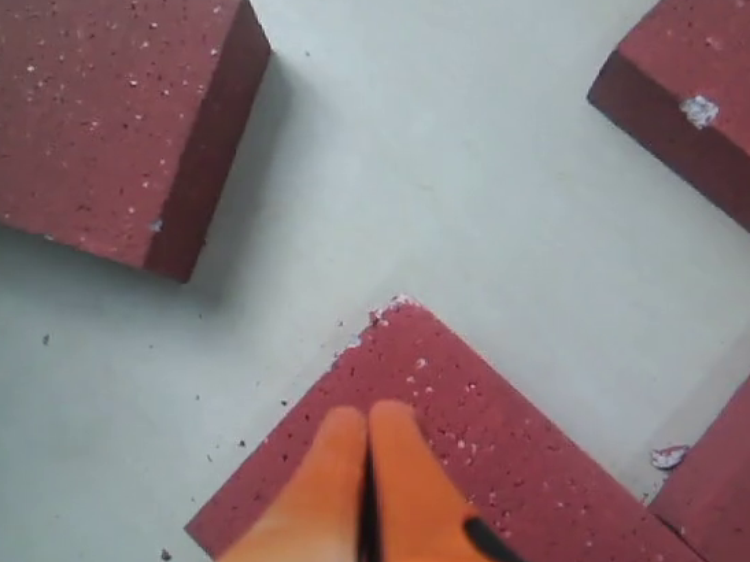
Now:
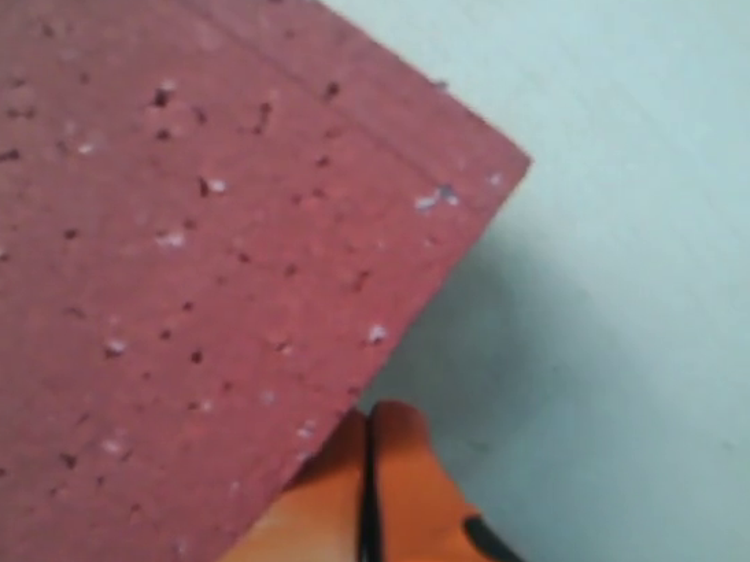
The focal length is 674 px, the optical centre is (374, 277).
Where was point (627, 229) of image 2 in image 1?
[493, 66]
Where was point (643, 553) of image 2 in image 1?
[522, 238]
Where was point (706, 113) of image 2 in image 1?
[526, 6]
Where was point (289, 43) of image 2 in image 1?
out of view
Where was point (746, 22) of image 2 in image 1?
out of view
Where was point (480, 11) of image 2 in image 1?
out of view
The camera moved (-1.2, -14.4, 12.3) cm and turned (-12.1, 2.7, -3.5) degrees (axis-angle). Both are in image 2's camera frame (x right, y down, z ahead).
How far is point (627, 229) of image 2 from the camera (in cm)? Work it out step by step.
Match in image 1: (493, 66)
Lens distortion: small
Corrected for the turn = (493, 66) rotated by (12.1, -2.7, 3.5) degrees = (488, -94)
Shift in y = -94 - 229 = -323 px
Pixels from centre = -94 - 277 = -371 px
Depth = (focal length * move down - pixels from centre * move ahead) / shift = (674 * (-14.4) - (-371) * 12.3) / (-323) = (-9705.6 - (-4563.3)) / (-323) = -5142.3 / (-323) = 15.9 cm
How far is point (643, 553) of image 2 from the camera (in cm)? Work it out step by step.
Match in image 1: (522, 238)
Lens distortion: small
Corrected for the turn = (522, 238) rotated by (12.1, -2.7, 3.5) degrees = (500, 101)
Shift in y = 101 - 553 = -452 px
Pixels from centre = 101 - 277 = -176 px
Depth = (focal length * move down - pixels from centre * move ahead) / shift = (674 * (-14.4) - (-176) * 12.3) / (-452) = (-9705.6 - (-2164.8)) / (-452) = -7540.8 / (-452) = 16.7 cm
